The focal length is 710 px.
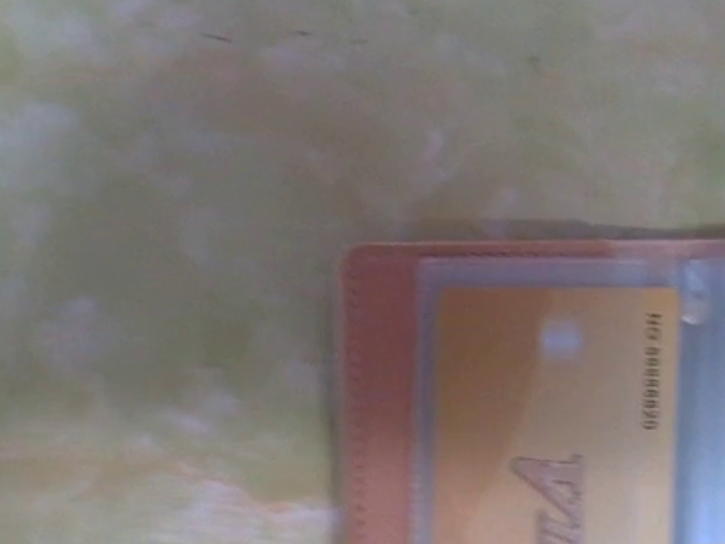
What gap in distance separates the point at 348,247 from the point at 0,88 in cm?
7.5

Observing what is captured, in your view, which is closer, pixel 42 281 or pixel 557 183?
pixel 42 281

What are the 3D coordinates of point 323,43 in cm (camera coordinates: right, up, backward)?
(-0.8, 4.7, -14.7)

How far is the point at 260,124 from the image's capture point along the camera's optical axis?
0.475ft

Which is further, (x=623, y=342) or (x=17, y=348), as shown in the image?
(x=623, y=342)

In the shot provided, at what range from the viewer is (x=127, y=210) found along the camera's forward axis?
5.49 inches

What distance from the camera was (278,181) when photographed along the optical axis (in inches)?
5.72

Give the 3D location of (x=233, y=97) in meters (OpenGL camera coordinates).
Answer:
(-0.026, 0.035, -0.144)

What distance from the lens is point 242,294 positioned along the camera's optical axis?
5.65 inches

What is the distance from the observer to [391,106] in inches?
5.90

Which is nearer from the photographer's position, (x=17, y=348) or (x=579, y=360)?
(x=17, y=348)

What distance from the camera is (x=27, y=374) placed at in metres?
0.135

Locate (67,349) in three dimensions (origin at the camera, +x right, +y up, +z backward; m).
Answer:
(-0.059, -0.015, -0.137)

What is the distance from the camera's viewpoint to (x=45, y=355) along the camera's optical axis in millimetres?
136

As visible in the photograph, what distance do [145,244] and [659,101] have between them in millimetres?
116

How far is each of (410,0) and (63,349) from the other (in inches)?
3.98

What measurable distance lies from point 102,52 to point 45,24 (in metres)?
0.012

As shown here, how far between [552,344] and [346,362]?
0.045m

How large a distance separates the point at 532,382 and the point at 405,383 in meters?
0.029

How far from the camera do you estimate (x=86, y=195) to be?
138mm

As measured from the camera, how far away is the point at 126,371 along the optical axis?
139 millimetres
